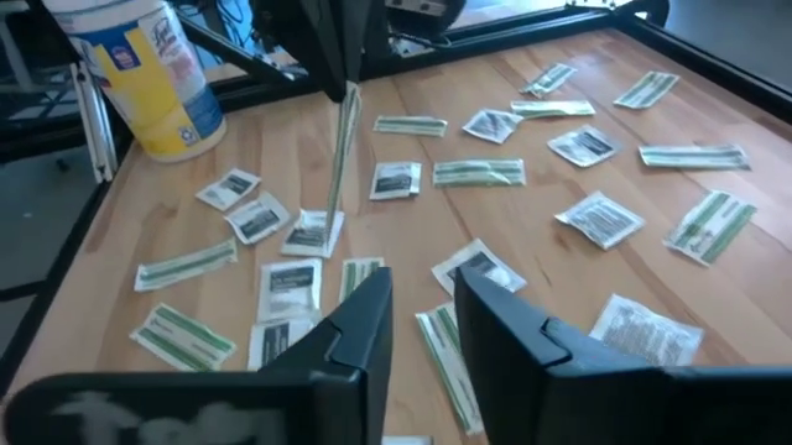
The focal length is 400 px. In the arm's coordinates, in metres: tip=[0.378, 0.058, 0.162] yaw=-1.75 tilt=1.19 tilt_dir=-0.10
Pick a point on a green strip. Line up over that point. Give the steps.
Green strip: at (740, 220)
Going straight down, the gripper lands: below the picture
Error right in the picture ≈ 0.238 m
Error up in the picture ≈ 0.167 m
Picture right, in the arm's axes = (cos(yaw), sin(yaw)) = (cos(-1.75), sin(-1.75)) = (-0.178, -0.984)
Picture up, in the arm's axes = (-sin(yaw), cos(yaw)) = (0.984, -0.178)
Move = error right × picture right + error up × picture up = 0.238 × (-0.178, -0.984) + 0.167 × (0.984, -0.178) = (0.122, -0.264) m
Target = tip + move = (0.378, 0.058) + (0.122, -0.264) = (0.500, -0.206) m
Distance to move = √(0.122² + (-0.264)²) = 0.291 m
Already lined up (within 0.02 m)? 0.291 ≥ 0.02, so no
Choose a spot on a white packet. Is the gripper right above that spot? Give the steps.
White packet: at (598, 216)
Going straight down, the gripper lands: below the picture
Error right in the picture ≈ 0.133 m
Error up in the picture ≈ 0.186 m
Picture right, in the arm's axes = (cos(yaw), sin(yaw)) = (cos(-1.75), sin(-1.75)) = (-0.178, -0.984)
Picture up, in the arm's axes = (-sin(yaw), cos(yaw)) = (0.984, -0.178)
Move = error right × picture right + error up × picture up = 0.133 × (-0.178, -0.984) + 0.186 × (0.984, -0.178) = (0.159, -0.164) m
Target = tip + move = (0.378, 0.058) + (0.159, -0.164) = (0.537, -0.106) m
Distance to move = √(0.159² + (-0.164)²) = 0.228 m
Lined up (within 0.02 m)? 0.228 ≥ 0.02, so no
